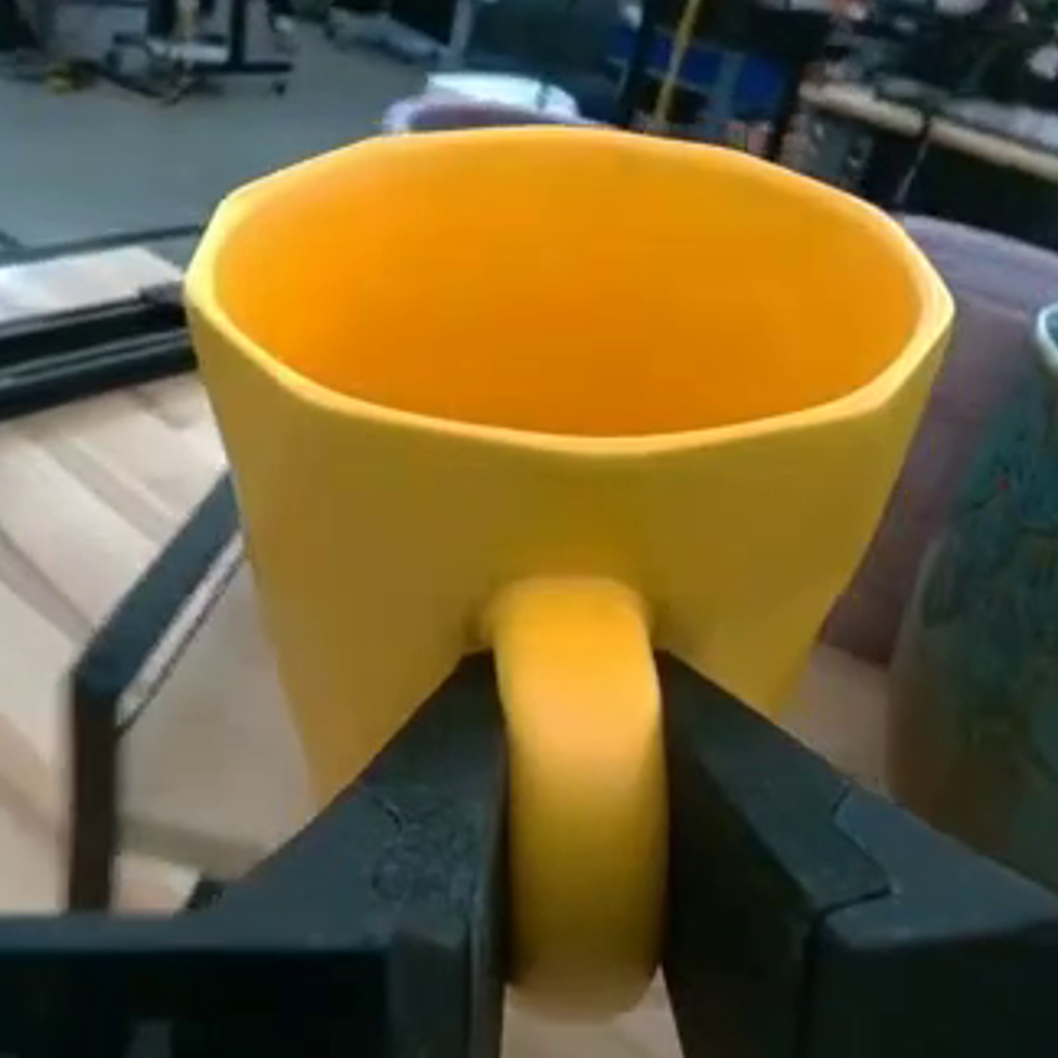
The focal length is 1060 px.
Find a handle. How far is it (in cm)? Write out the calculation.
Location: (569, 638)
Edges: (568, 580), (597, 1013)
Apparent span = sqrt((597 - 568)^2 + (1013 - 580)^2) = 434 px
True span ≈ 3.8 cm
Depth = focal length * true span / apparent span = 1060 * 3.8 / 434 = 9.3 cm
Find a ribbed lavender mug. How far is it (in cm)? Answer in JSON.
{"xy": [1020, 275], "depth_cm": 28.6}
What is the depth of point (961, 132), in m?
2.335
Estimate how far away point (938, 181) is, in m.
2.521
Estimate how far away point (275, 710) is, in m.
0.231
